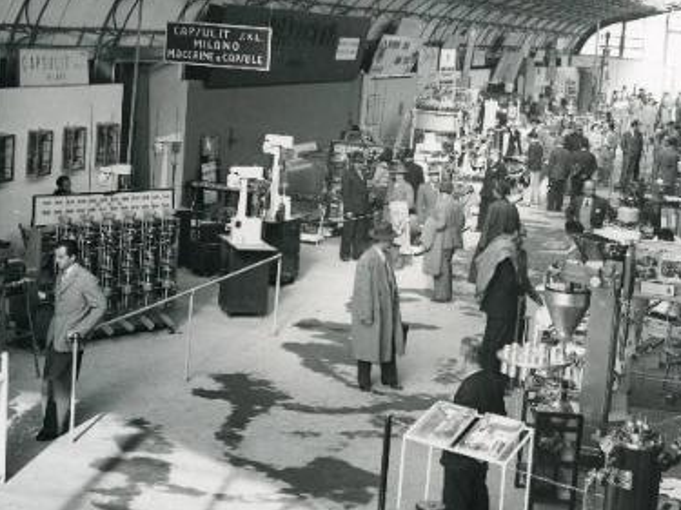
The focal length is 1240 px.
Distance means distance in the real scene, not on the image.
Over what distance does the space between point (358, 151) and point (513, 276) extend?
14975 millimetres

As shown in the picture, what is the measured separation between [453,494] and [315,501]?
61.1 inches

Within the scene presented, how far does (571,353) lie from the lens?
11.5 meters

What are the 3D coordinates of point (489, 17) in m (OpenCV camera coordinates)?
(5.81, -9.28, 48.52)

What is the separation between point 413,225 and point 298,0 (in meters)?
9.88

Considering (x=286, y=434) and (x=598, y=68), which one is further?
(x=598, y=68)

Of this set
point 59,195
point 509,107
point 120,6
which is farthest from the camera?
point 509,107

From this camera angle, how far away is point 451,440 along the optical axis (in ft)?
26.7

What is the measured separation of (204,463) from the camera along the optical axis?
10666 millimetres

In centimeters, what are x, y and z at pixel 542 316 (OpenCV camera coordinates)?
(216, 66, 1334)

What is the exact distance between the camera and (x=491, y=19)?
49.1 m

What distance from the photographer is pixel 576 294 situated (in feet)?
35.2

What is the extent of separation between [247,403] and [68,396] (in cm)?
208

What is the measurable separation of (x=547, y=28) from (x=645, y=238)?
149 ft

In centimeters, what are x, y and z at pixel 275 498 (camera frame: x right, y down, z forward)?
(-52, 195, 998)

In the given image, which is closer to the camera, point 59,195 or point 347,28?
point 59,195

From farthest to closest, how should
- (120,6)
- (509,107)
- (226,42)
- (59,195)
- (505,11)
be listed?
(505,11), (509,107), (120,6), (226,42), (59,195)

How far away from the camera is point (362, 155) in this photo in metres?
27.7

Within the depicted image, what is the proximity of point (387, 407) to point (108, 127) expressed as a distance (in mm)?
11069

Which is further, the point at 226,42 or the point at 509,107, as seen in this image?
the point at 509,107

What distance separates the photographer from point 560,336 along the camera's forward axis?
1125 cm

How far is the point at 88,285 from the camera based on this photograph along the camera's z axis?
11.0 metres

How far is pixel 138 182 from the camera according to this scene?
23950 millimetres
